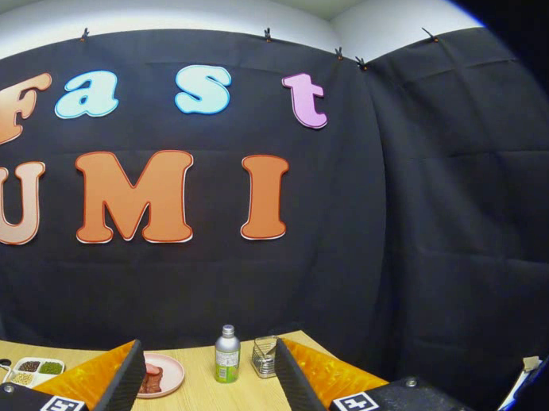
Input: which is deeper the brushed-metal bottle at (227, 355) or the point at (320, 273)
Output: the point at (320, 273)
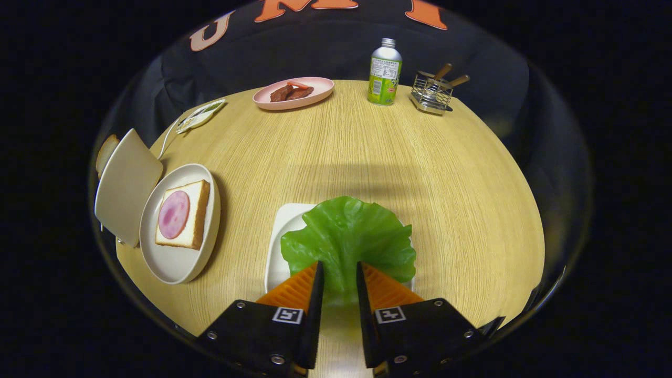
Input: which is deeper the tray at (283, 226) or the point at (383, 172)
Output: the point at (383, 172)
